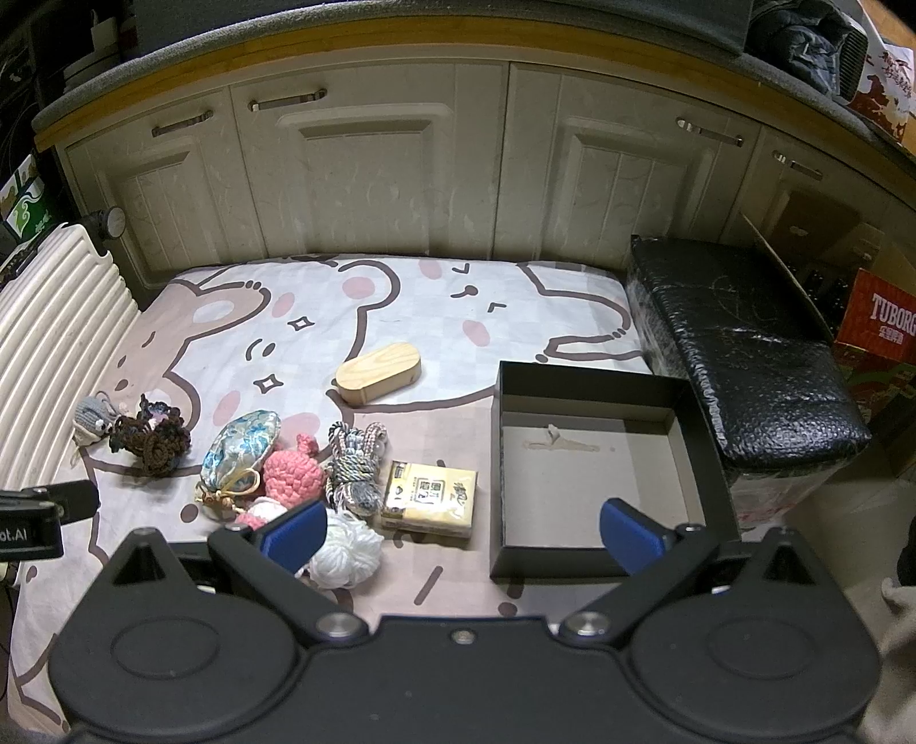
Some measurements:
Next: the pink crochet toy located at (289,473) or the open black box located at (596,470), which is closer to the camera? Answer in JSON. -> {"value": "pink crochet toy"}
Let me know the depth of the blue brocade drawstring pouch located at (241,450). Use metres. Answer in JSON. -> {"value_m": 0.318}
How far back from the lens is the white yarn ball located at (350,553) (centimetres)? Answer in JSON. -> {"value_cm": 29.1}
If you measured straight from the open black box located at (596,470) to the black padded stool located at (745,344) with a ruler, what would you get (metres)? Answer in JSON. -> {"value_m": 0.225}
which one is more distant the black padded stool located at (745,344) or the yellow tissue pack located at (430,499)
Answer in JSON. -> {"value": "black padded stool"}
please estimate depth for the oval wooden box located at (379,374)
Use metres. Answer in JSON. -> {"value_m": 0.421}
